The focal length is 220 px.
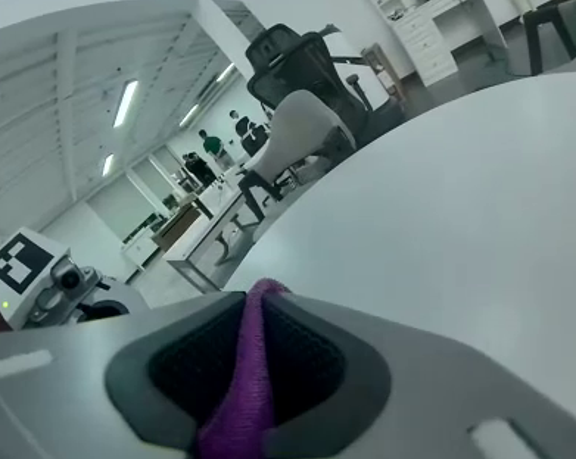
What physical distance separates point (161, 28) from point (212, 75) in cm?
243.0

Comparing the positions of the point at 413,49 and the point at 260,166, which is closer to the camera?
the point at 260,166

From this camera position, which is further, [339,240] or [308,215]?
[308,215]

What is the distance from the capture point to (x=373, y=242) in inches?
7.44

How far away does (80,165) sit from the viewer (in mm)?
3081

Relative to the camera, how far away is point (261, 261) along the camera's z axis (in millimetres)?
282

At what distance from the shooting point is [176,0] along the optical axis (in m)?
1.263

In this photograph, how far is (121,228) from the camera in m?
4.487

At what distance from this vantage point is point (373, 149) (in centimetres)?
27.7

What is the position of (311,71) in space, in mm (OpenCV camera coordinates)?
(145, -812, 987)

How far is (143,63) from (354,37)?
9.275ft

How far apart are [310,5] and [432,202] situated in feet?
10.013

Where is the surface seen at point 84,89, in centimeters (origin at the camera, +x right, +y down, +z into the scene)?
(-237.8, -156.6, 164.5)

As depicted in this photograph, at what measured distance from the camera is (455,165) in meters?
0.169

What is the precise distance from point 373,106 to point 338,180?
1620 millimetres

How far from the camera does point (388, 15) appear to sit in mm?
1624

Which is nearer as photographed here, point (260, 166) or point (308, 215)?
point (308, 215)
